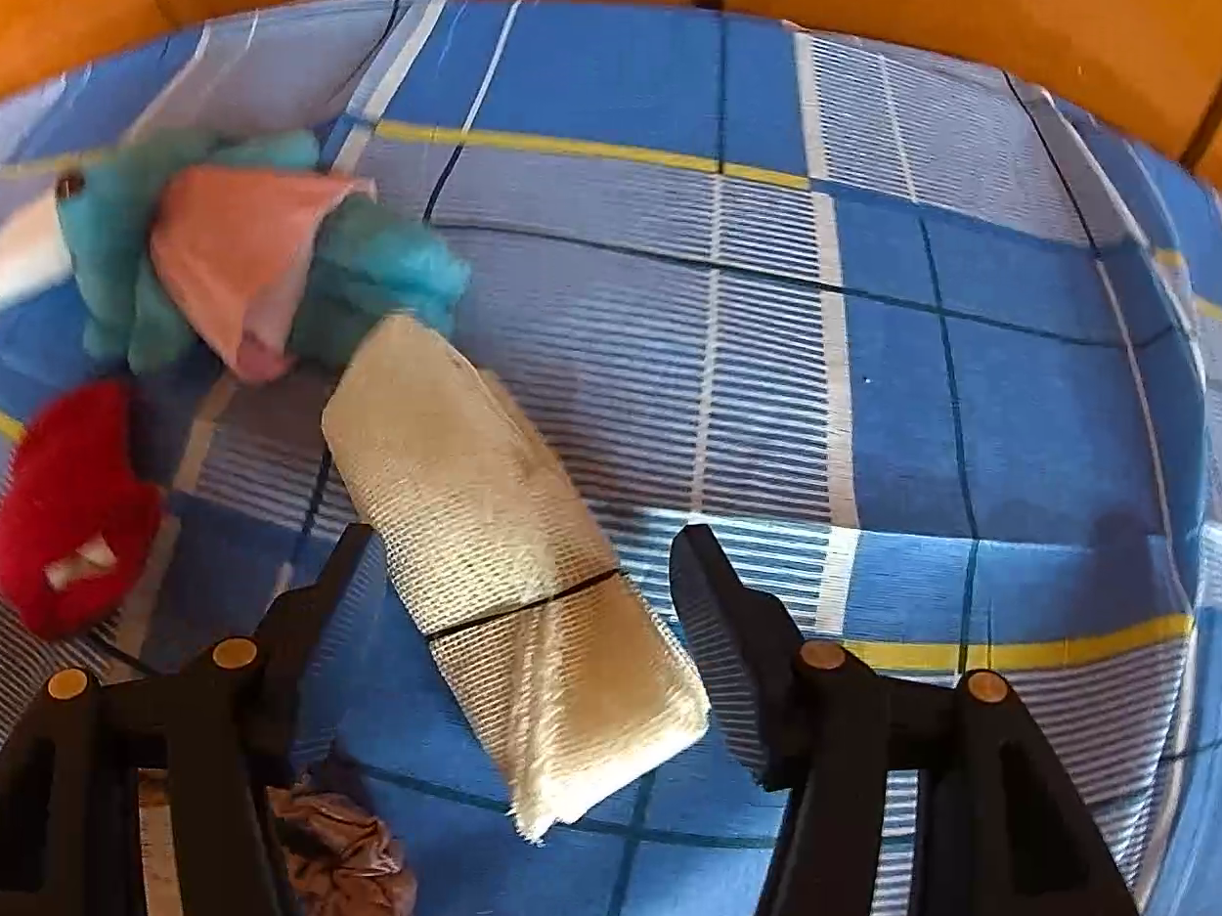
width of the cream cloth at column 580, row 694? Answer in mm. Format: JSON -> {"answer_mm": 41}
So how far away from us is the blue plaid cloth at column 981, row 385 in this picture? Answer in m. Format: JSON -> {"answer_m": 0.146}
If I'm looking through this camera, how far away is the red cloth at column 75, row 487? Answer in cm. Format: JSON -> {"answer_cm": 12.1}
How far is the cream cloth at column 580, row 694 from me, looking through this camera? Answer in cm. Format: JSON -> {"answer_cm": 9.7}
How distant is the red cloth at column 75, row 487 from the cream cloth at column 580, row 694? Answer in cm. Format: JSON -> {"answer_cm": 13.0}
